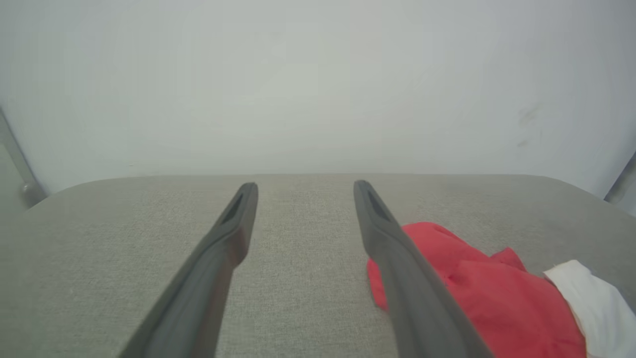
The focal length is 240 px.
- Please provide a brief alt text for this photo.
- Gripper above crumpled red and white material
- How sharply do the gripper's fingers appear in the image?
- Slightly blurred
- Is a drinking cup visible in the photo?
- No, there is no drinking cup in view.
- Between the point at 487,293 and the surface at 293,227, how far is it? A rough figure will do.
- 22cm.
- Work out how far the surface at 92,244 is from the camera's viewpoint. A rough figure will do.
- 29cm.
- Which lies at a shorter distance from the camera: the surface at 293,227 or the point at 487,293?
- The point at 487,293.
